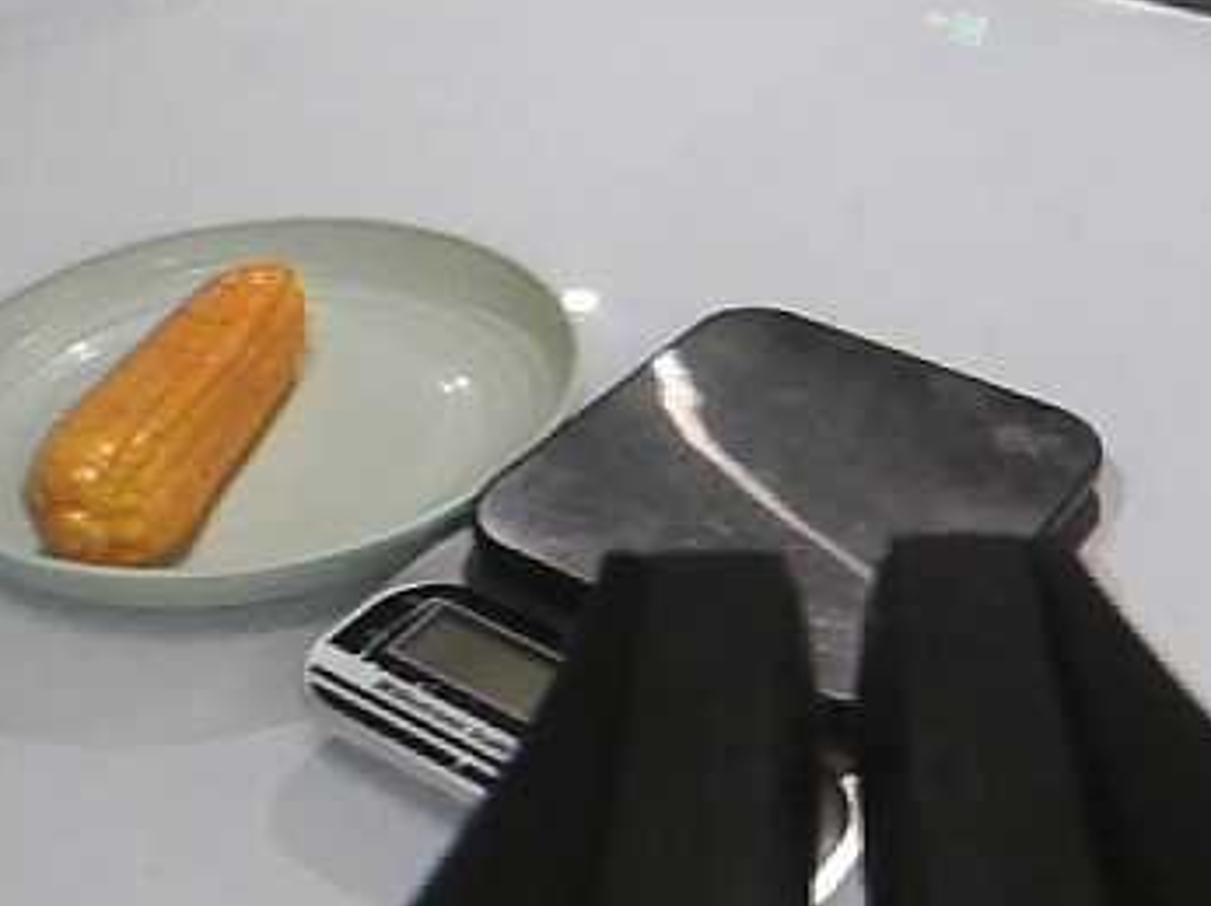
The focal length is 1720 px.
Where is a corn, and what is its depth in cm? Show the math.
Location: (152, 442)
Edges: (112, 371), (243, 458)
Span in the image = sqrt((243 - 112)^2 + (458 - 371)^2) = 157 px
Actual span ≈ 4.4 cm
Depth = focal length * actual span / span in the image = 1720 * 4.4 / 157 = 48.2 cm
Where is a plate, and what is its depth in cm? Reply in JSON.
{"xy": [439, 362], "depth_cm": 57.1}
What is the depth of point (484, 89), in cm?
79.3
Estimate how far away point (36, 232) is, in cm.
65.8
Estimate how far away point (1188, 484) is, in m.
0.541
